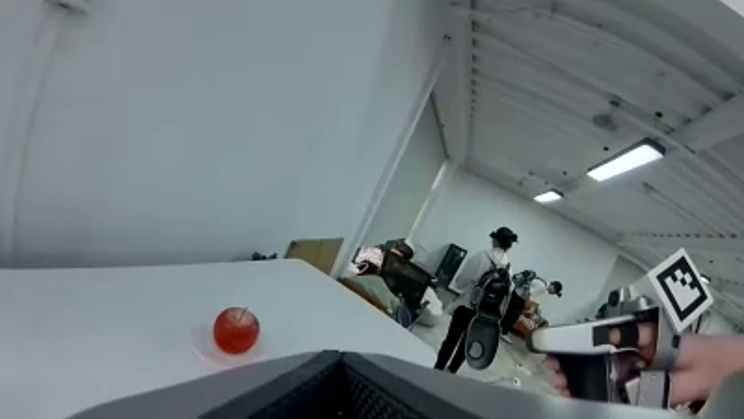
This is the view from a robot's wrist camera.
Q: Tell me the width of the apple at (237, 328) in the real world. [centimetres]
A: About 7.7 centimetres
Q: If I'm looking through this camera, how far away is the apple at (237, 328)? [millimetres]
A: About 429 millimetres
